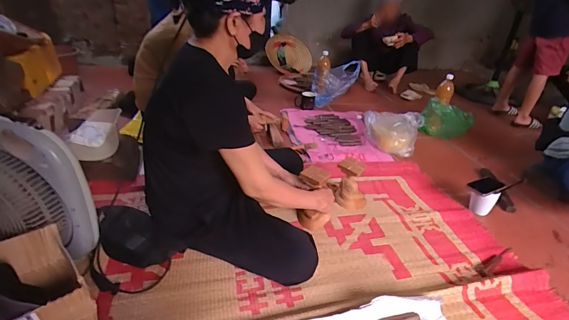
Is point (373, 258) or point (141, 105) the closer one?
point (373, 258)

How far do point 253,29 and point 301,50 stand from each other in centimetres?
197.3

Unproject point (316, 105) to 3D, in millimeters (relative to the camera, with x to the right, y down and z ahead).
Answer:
(200, -338, 2063)

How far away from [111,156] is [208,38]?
2.037ft

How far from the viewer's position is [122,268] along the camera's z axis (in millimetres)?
893

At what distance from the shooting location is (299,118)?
6.157 feet

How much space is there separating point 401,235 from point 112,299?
2.875 feet

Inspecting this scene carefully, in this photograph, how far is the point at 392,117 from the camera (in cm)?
162.3

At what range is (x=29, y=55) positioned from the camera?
137.0cm

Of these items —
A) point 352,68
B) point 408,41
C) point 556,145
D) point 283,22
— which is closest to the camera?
point 556,145

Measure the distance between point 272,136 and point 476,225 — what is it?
930 millimetres

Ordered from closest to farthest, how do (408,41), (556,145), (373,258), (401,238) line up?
1. (373,258)
2. (401,238)
3. (556,145)
4. (408,41)

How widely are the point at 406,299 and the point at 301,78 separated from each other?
1941 mm

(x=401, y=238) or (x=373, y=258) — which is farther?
(x=401, y=238)

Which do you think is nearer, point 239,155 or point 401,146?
point 239,155

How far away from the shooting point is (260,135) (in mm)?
1637

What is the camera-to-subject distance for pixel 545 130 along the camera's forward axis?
1456 millimetres

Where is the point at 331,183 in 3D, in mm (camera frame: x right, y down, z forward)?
(188, 93, 1340)

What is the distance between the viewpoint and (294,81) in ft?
7.90

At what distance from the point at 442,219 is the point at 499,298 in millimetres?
322

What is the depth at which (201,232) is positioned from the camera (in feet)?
2.98

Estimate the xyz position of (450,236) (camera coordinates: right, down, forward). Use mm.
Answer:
(568, 259, 1133)

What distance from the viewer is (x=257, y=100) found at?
2.10 metres
